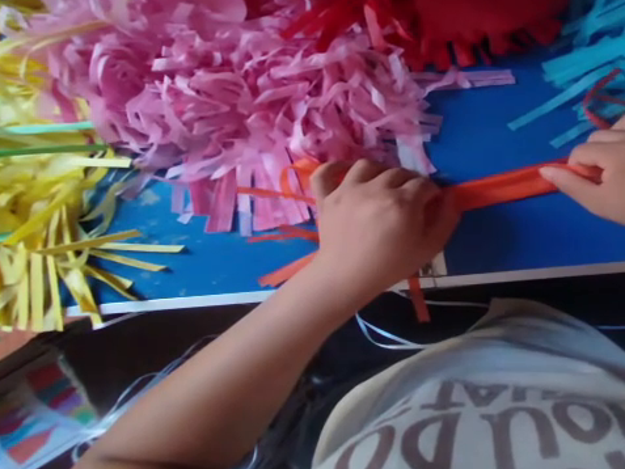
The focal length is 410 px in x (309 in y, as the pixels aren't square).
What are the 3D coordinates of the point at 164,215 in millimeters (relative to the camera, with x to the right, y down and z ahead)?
(-124, -27, 418)

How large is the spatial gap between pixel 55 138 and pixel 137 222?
12.3 centimetres

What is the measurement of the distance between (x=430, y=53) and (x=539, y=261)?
9.40 inches

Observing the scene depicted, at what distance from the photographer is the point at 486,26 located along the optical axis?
0.861 feet

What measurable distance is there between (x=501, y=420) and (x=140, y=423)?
0.742 ft

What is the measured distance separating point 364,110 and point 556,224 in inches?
7.59

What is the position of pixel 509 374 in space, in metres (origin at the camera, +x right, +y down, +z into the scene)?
(0.145, 0.137, 0.317)

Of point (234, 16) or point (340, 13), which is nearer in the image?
point (340, 13)

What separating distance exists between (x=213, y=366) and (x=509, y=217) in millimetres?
237

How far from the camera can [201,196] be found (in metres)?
0.394

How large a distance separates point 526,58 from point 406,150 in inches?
5.58

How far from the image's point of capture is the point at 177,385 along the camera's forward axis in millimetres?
343

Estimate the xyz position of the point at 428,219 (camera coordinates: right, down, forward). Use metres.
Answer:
(0.079, -0.012, 0.285)

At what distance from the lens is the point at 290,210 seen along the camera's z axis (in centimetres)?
36.7

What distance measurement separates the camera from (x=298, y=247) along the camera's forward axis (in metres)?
0.379

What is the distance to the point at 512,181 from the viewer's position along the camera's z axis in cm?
28.9

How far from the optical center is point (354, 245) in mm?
285

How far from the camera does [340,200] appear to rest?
29.8 centimetres

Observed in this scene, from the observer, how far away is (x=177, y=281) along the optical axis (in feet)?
1.394
